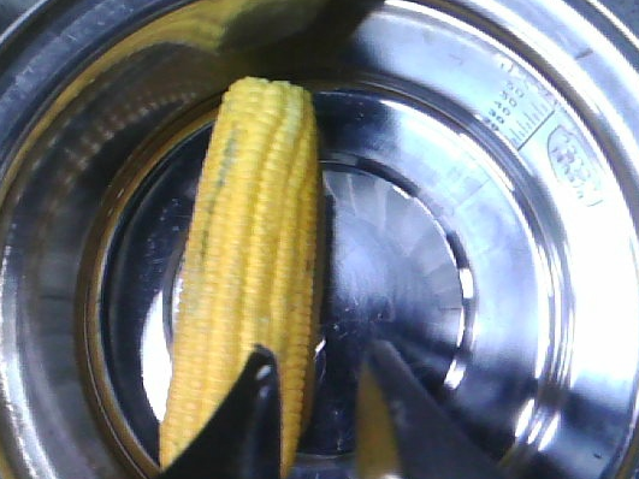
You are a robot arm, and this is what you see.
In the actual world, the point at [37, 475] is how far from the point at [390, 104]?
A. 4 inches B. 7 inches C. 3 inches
B
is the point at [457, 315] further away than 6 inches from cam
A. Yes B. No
A
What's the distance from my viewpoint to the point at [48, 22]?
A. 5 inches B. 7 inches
B
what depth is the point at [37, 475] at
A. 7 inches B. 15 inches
A
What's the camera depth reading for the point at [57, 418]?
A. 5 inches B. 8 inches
B
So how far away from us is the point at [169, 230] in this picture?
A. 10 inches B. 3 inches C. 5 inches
A
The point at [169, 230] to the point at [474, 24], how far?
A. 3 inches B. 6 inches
B
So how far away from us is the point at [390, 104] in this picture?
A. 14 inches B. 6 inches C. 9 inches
C
